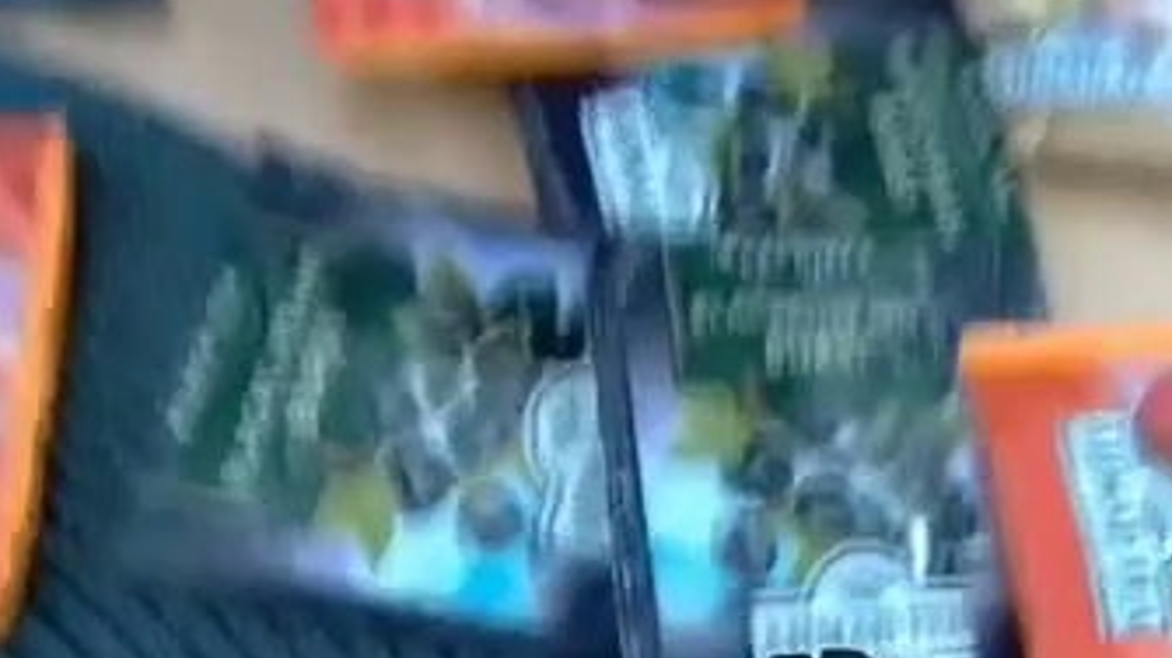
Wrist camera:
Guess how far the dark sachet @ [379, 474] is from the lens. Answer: 15.4 centimetres
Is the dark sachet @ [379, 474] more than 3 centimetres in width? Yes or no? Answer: yes
